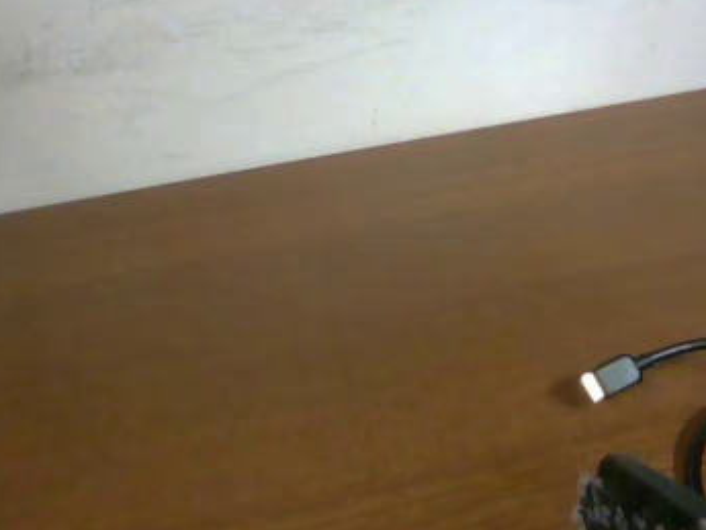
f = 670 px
Query: How far is the spot at pixel (531, 33) from where the picture was taken, in cm?
Result: Depth: 61.1 cm.
Query: Could you work out the distance between the spot at pixel (338, 438) and the spot at pixel (391, 316), in cm?
Result: 10.1 cm
Query: Determine whether the spot at pixel (418, 467) is positioned at a distance of less than 20 cm from the camera. Write 1 for yes and 0 for no.
Result: 0
Query: Quick one: depth of the spot at pixel (475, 29), in cm?
Result: I'd estimate 60.0 cm.
